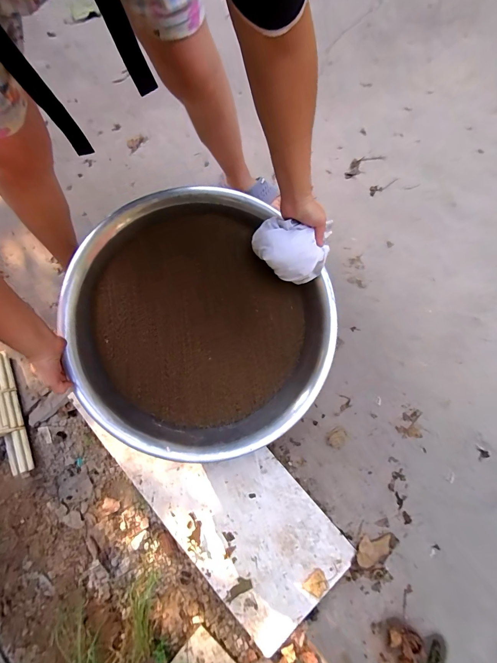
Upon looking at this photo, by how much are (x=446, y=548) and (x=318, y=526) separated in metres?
0.334

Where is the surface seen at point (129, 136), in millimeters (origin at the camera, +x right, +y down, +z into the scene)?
(-448, -732, 1126)

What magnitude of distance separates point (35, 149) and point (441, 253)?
111.4 centimetres

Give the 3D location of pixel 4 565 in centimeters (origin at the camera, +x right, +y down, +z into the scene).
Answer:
(-64.5, 61.8, 79.3)

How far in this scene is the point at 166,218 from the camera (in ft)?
2.188

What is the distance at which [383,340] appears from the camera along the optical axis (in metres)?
0.908

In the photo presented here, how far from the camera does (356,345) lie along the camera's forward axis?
35.55 inches

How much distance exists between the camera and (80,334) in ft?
2.131

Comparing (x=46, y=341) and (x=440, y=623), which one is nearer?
(x=46, y=341)

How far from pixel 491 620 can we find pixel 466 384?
573 millimetres

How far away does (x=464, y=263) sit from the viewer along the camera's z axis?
0.975m

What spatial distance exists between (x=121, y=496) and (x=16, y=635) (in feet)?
1.289

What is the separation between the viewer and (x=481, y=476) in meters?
0.820

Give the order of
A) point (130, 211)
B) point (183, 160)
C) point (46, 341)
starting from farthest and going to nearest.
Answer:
point (183, 160), point (130, 211), point (46, 341)

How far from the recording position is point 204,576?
2.527 feet

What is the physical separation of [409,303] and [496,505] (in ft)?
1.942

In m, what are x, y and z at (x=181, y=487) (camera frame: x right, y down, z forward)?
(-0.177, 0.413, 0.796)

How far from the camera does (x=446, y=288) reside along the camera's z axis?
94.3 cm

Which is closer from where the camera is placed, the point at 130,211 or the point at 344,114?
the point at 130,211

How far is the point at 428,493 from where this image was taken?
801 millimetres

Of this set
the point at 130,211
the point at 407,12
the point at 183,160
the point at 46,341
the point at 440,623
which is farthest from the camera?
the point at 407,12

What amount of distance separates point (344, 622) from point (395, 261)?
3.274 feet

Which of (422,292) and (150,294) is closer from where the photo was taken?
(150,294)
